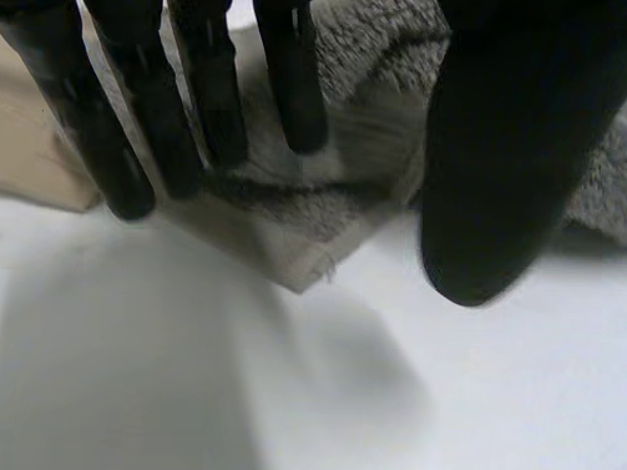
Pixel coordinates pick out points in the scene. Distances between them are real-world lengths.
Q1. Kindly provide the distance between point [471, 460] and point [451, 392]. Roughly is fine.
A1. Straight line: 35 mm.

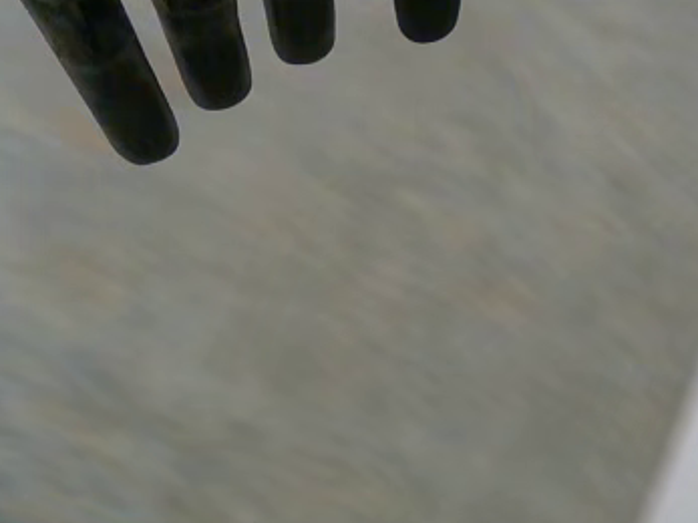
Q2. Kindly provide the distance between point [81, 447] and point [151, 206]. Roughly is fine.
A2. Straight line: 165 mm.

